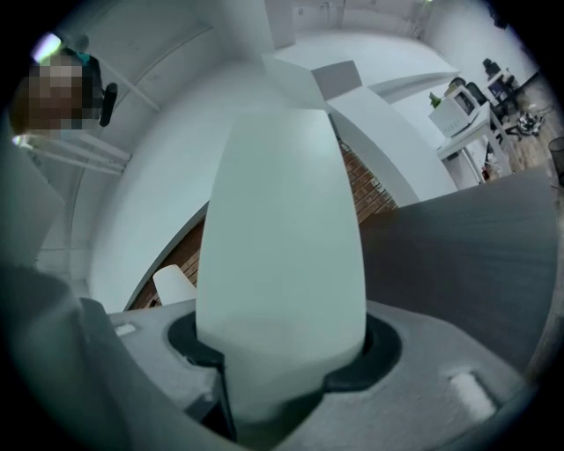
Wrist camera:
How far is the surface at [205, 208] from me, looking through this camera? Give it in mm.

802mm

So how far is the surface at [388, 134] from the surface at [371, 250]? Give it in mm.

735mm

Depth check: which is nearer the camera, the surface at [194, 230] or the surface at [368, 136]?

The surface at [368, 136]

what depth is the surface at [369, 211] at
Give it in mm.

764mm

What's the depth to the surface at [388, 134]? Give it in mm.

578mm

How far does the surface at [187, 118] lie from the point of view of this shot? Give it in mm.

868mm

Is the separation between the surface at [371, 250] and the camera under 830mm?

Yes

